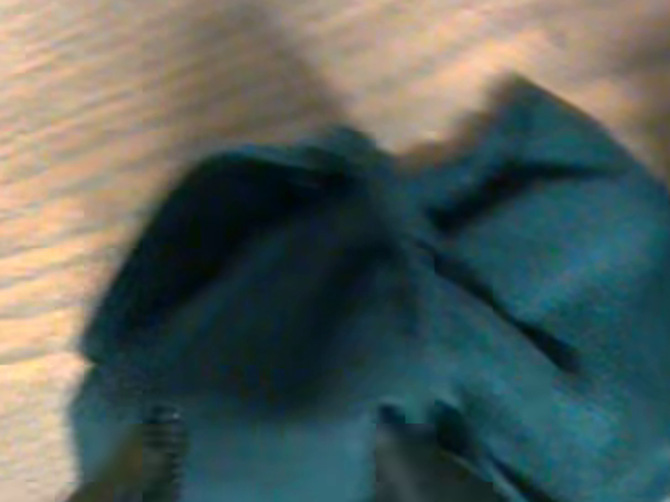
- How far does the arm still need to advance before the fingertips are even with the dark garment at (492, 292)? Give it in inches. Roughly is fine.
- 4 in.
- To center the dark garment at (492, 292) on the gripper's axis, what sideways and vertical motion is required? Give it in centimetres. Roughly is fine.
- Right: 7 cm, down: 3 cm.
